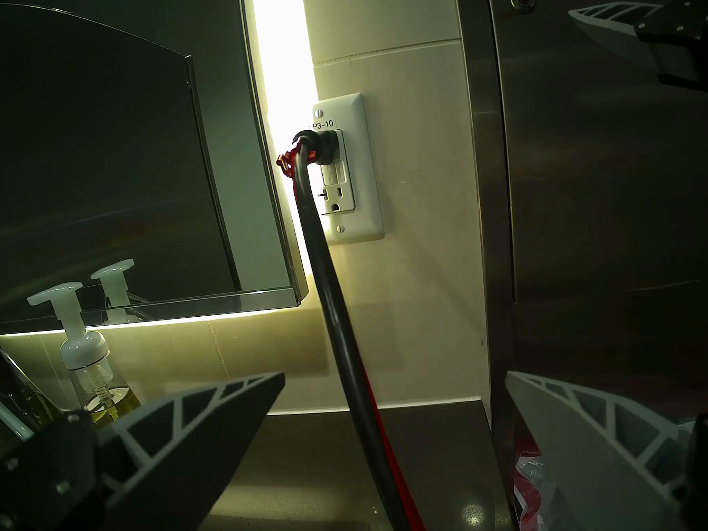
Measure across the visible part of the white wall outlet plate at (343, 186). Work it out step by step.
Actual span ≈ 12.1 cm
Opposite edges: (330, 99), (353, 242)
Apparent span = sqrt((353 - 330)^2 + (242 - 99)^2) = 145 px
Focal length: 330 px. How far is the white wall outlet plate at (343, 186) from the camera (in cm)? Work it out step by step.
Depth = focal length * actual span / apparent span = 330 * 12.1 / 145 = 27.5 cm
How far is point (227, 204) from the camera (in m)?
0.245
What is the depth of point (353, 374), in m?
0.135
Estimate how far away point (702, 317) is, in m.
0.309
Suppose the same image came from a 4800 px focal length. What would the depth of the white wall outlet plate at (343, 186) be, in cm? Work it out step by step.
Depth = focal length * actual span / apparent span = 4800 * 12.1 / 145 = 400.6 cm
